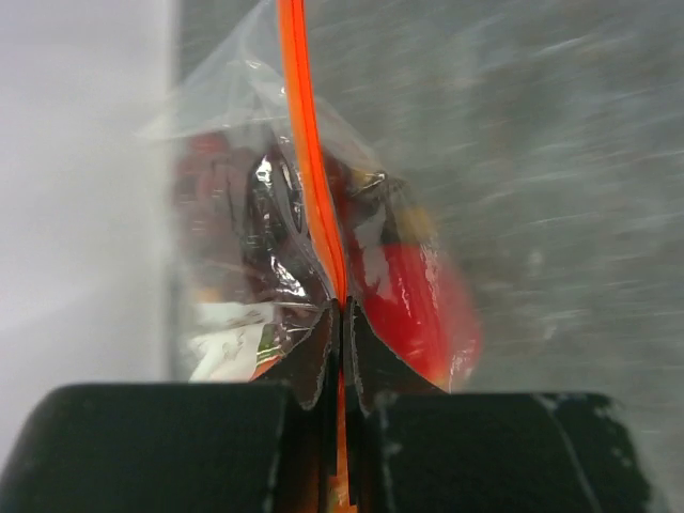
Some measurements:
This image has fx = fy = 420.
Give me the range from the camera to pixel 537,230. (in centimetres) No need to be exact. 24 centimetres
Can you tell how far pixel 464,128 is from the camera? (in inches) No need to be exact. 10 inches
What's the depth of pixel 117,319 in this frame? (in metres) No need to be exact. 0.41 metres
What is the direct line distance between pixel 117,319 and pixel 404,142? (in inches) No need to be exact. 13 inches
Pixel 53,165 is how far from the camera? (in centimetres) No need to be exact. 35 centimetres
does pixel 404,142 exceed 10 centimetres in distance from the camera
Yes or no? Yes
